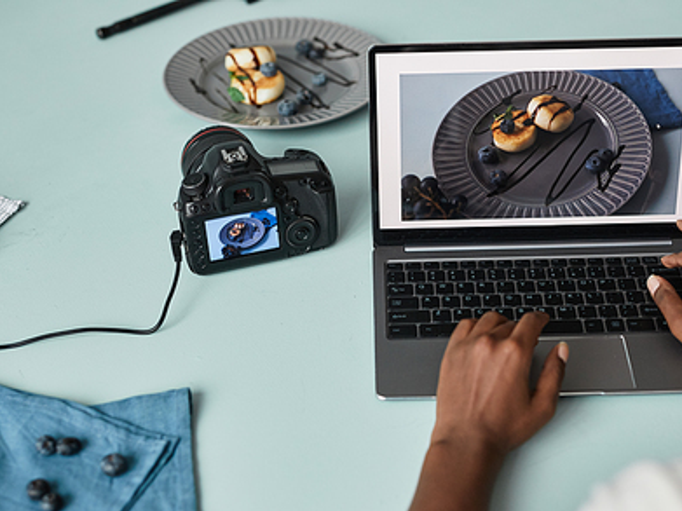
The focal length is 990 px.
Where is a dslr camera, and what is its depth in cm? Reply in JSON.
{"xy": [250, 203], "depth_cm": 90.6}
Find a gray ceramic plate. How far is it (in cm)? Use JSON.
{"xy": [299, 70], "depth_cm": 119.1}
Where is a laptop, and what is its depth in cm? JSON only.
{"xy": [538, 203], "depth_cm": 93.4}
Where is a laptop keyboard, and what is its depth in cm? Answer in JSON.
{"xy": [529, 292], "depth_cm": 89.1}
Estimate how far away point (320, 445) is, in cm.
80.1
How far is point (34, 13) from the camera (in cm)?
135.1
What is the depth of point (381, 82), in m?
0.888
